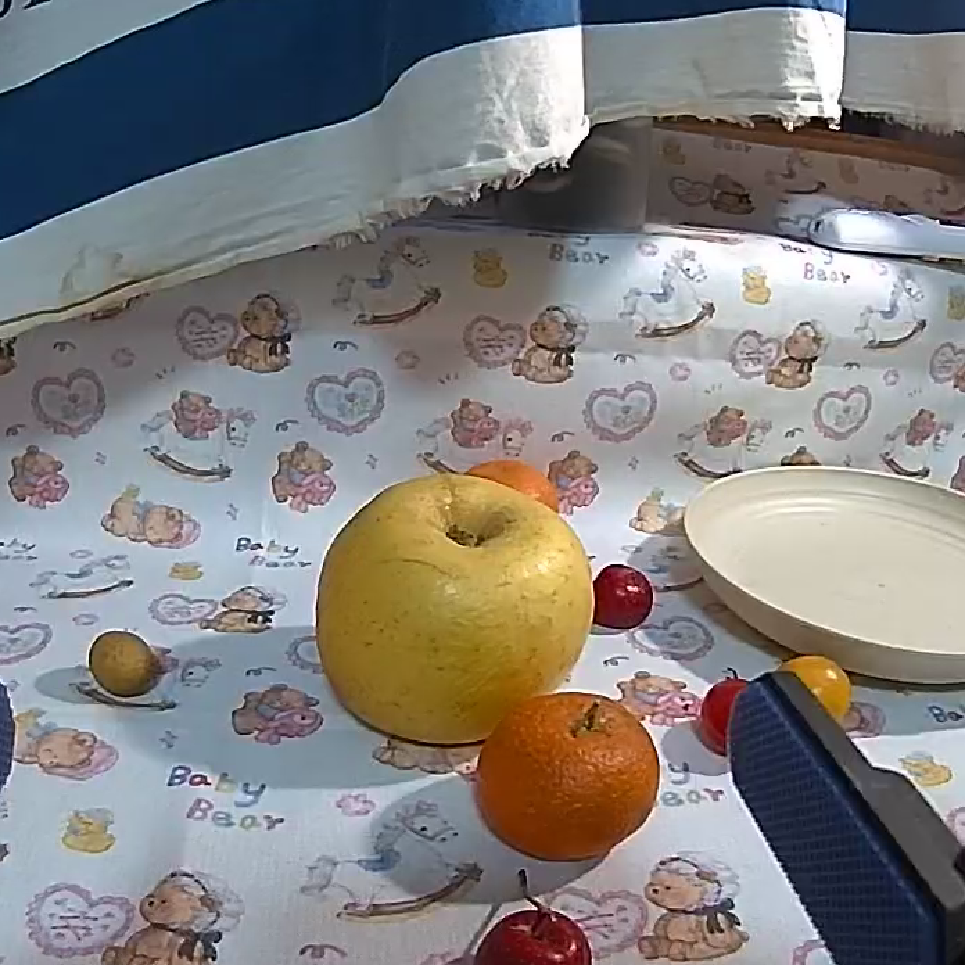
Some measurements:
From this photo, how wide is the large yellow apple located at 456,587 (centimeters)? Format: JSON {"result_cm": 8.3}
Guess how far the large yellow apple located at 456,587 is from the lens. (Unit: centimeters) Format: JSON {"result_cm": 23.8}
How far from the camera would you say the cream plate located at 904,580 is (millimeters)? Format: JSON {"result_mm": 332}
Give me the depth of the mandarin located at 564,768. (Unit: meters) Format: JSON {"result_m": 0.198}
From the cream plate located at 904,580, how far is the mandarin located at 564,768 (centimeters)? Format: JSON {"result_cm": 24.0}
